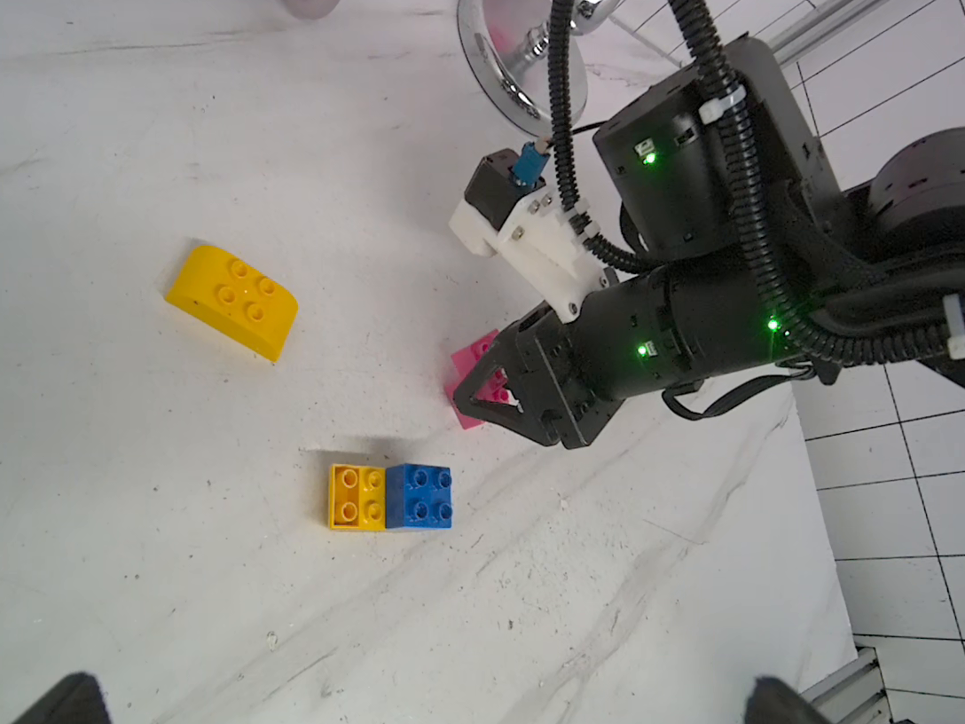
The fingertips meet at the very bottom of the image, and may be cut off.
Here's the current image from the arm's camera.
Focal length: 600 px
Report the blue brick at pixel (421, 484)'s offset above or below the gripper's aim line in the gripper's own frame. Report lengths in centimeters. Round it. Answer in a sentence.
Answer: Move 11 centimetres down.
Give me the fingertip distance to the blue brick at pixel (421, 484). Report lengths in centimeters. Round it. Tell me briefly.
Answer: Estimated at 23 centimetres.
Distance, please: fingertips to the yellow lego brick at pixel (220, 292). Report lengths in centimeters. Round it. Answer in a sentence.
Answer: It measures 25 centimetres.
